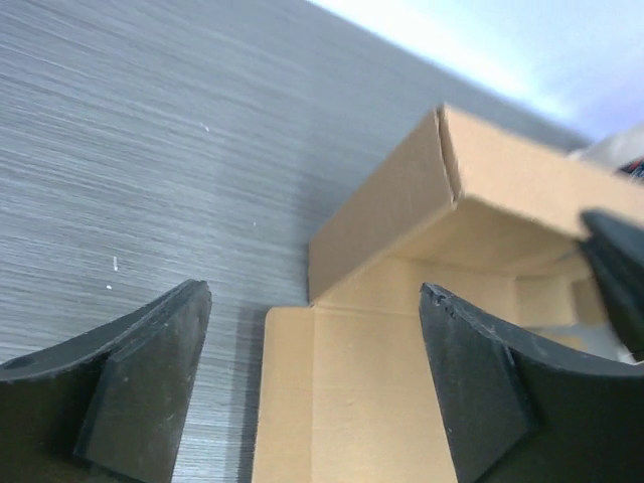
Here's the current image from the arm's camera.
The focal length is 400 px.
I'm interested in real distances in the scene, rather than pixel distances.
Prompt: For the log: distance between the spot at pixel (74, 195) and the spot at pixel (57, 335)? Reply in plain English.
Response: Estimated: 0.101 m.

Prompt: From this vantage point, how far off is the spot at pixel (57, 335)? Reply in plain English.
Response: About 0.256 m.

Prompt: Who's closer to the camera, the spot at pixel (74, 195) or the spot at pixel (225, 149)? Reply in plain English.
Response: The spot at pixel (74, 195), it seems.

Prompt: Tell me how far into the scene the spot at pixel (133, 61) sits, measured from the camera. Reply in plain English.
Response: The depth is 0.344 m.

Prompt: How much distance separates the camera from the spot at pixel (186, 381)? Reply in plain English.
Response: Somewhere near 0.126 m.

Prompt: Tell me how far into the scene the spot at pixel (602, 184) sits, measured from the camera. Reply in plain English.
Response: That's 0.264 m.

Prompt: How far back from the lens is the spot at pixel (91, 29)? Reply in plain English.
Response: Somewhere near 0.336 m.

